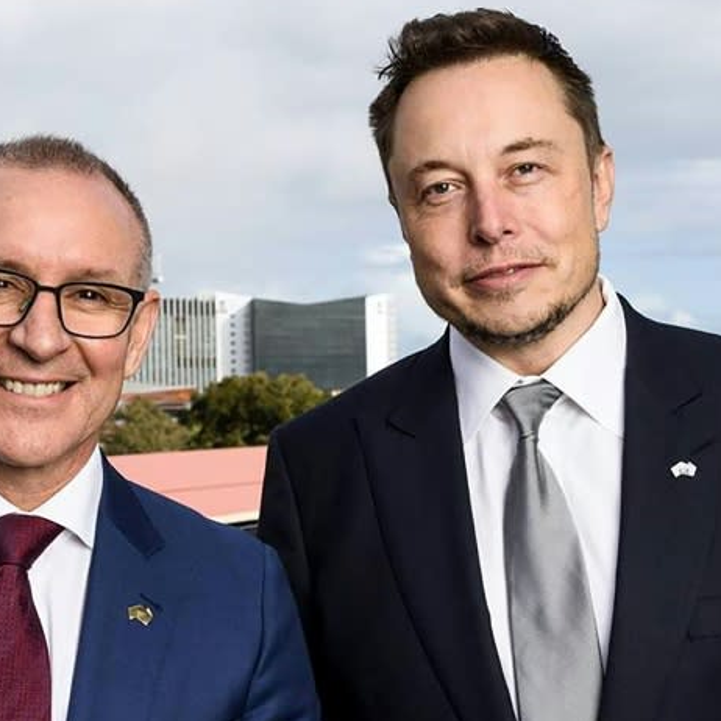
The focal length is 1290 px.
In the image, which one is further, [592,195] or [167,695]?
[592,195]

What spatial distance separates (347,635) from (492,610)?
34cm

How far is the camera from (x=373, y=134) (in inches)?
123

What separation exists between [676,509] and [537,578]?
0.34 m

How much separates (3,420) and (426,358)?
1.16m

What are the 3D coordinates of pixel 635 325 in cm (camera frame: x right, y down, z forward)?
(64, -8, 304)

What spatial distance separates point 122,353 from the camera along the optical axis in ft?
8.11

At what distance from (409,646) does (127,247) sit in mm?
1055

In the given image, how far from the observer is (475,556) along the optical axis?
279cm

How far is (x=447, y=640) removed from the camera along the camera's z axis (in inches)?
108

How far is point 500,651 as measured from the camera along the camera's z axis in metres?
2.75

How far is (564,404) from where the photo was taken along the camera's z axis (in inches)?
114

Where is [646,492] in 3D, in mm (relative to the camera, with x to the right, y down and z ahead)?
(610, 280, 2793)

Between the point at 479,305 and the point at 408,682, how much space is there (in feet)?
2.70

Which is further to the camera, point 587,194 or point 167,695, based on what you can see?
point 587,194

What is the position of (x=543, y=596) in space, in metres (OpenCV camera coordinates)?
(0.38, 0.49, 2.71)

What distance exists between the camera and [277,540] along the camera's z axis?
3104mm

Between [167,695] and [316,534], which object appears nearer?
[167,695]

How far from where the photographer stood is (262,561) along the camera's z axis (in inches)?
104

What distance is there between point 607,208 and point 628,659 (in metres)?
1.06

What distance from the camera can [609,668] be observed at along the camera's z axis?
8.72 feet
